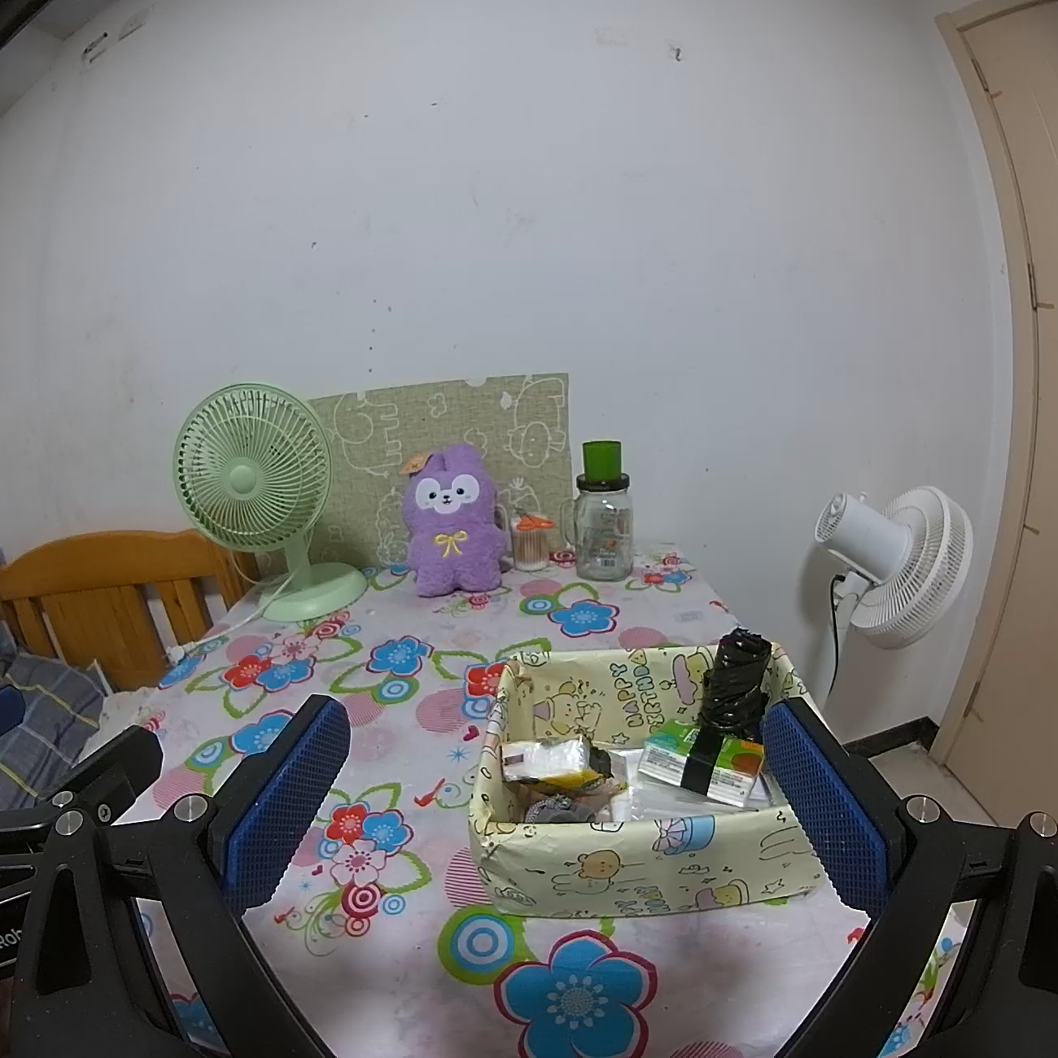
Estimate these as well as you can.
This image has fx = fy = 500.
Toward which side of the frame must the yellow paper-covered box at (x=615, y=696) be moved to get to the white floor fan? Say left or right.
Right.
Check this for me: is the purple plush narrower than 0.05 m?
No.
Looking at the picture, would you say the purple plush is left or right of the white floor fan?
Left.
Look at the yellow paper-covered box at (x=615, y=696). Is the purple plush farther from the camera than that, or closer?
Farther.
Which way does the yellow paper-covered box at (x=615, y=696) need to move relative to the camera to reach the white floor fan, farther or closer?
Farther.
